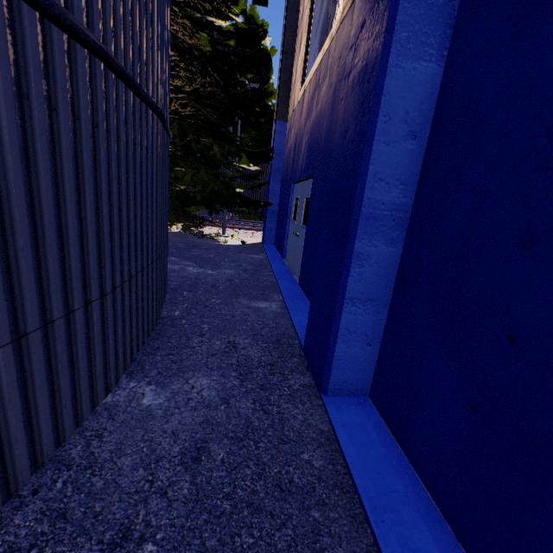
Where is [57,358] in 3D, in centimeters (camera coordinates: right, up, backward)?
(-150, -56, -190)

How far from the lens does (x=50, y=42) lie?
157 cm

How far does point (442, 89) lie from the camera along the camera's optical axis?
2121mm

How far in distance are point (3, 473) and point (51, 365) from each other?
60 centimetres

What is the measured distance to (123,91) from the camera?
93.9 inches

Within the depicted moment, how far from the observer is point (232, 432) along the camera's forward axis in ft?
7.61

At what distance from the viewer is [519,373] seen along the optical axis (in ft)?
4.55

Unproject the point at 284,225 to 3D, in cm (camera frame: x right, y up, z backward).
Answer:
(29, 177, -969)

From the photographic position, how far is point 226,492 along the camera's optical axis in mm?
1839

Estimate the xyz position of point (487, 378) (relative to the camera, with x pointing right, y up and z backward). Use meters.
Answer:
(1.19, -0.57, -1.56)

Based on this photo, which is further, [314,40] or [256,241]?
[256,241]

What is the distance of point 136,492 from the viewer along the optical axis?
1.78 m

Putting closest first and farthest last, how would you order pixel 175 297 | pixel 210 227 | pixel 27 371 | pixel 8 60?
pixel 8 60 < pixel 27 371 < pixel 175 297 < pixel 210 227

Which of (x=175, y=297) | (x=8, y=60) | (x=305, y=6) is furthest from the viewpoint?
(x=305, y=6)

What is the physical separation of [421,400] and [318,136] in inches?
215

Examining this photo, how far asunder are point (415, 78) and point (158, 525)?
349 centimetres

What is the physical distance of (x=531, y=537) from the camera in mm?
1276

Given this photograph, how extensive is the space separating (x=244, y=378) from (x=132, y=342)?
130 cm

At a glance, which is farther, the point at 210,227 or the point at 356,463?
the point at 210,227

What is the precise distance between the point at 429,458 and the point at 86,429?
2.60 m

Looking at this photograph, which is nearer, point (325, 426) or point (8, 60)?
point (8, 60)

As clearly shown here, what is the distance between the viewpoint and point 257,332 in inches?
163

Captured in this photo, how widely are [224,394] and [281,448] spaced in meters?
0.80
